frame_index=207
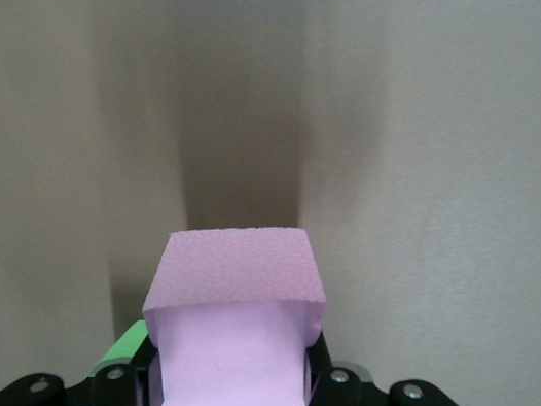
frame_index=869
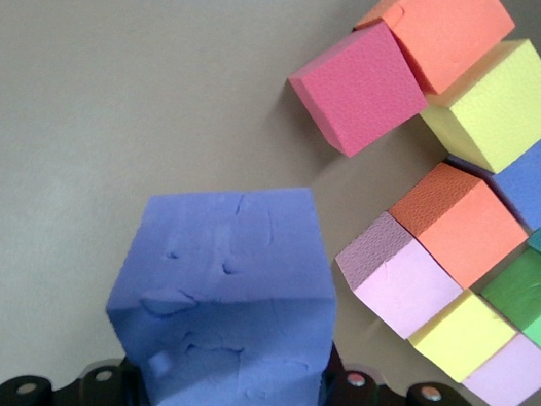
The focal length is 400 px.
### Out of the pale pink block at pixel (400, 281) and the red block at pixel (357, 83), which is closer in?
red block

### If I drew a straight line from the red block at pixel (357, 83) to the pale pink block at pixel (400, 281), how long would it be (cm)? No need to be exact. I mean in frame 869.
14

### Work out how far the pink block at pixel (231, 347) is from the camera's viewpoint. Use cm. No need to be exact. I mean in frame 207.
13

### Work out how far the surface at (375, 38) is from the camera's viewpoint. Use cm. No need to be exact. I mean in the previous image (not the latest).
18

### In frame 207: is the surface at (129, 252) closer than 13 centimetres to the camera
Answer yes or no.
no

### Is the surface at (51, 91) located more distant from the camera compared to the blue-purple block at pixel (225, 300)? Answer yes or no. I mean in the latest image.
yes

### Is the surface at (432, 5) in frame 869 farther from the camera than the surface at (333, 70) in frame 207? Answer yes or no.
yes

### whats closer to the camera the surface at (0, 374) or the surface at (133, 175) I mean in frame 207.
surface at (133, 175)

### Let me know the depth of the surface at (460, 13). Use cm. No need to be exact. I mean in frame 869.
23

